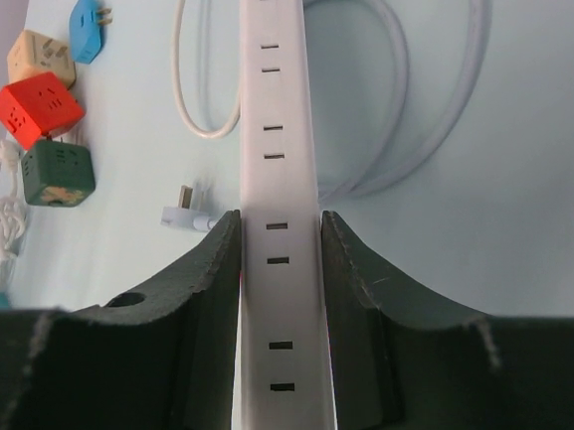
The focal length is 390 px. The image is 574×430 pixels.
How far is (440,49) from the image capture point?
23.0 cm

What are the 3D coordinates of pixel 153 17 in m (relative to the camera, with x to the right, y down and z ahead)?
(-0.149, -0.221, 0.432)

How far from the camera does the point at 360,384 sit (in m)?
0.077

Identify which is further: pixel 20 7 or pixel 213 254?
pixel 20 7

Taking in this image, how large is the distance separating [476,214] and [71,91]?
0.543 m

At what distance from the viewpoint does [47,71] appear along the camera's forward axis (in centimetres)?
48.7

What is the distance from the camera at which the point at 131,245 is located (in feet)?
1.324

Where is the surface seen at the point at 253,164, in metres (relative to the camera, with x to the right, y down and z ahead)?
(-0.013, -0.020, 0.155)

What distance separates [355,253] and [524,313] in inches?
5.22

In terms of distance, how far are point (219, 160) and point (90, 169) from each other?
0.742 feet

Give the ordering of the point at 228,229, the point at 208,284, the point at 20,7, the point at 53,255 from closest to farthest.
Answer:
the point at 208,284, the point at 228,229, the point at 53,255, the point at 20,7

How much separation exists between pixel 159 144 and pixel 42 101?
189 millimetres

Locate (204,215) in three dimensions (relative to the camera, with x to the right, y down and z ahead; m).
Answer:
(-0.068, 0.001, 0.320)

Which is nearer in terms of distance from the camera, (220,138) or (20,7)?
(220,138)

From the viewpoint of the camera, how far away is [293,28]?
18.2cm

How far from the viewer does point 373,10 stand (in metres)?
0.260

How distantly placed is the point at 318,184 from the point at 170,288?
0.196 metres

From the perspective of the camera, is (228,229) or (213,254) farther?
(228,229)

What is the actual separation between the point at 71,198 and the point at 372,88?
0.385m

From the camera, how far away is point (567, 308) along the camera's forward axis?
7.01 inches

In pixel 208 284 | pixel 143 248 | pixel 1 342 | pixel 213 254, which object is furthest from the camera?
pixel 143 248

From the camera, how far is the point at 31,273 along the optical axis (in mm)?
555

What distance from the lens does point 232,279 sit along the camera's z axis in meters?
0.122
